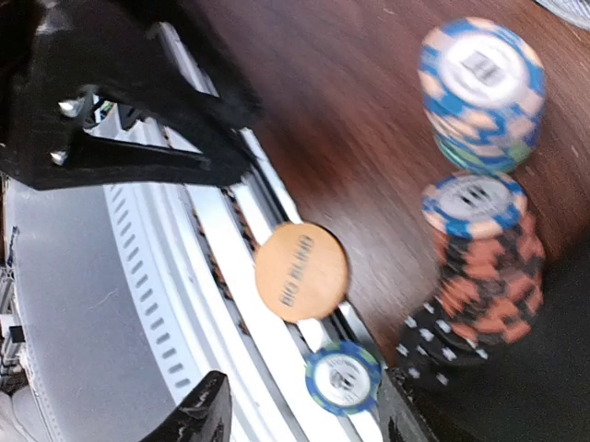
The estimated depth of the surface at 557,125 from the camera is 101 mm.
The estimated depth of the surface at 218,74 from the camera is 112 mm.
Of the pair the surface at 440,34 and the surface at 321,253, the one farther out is the surface at 321,253.
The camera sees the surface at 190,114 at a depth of 82 mm.
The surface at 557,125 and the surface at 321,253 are 126 mm apart.
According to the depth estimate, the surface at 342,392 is 129 mm from the camera.
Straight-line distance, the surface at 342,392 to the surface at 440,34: 152 mm.
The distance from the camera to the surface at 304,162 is 156 mm.
